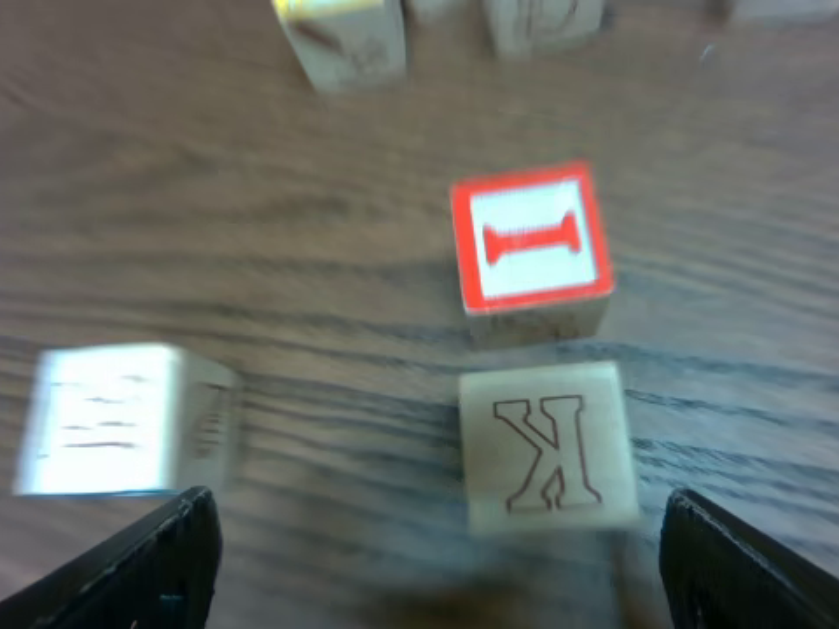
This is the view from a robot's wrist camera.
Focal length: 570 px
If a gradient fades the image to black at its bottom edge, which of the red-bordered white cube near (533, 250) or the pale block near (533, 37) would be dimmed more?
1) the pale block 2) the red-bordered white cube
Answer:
2)
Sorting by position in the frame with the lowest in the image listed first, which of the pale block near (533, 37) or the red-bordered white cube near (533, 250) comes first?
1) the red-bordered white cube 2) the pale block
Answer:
1)
